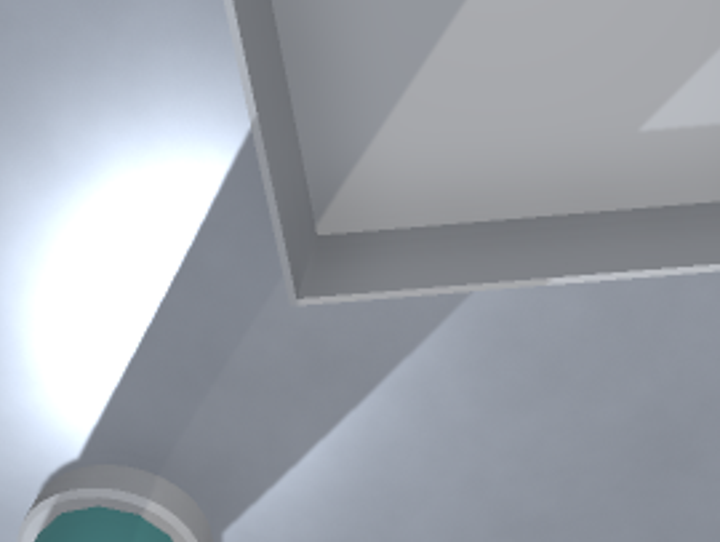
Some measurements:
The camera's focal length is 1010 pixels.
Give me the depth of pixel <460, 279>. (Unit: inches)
About 14.9 in from the camera.
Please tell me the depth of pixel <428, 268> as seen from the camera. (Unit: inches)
About 15.3 in from the camera.
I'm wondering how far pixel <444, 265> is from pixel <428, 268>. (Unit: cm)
It comes to 0.6 cm.
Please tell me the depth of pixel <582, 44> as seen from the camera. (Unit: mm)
Close to 380 mm.
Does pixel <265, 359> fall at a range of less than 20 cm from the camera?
No.
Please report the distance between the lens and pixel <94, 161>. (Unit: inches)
I'd estimate 16.9 in.
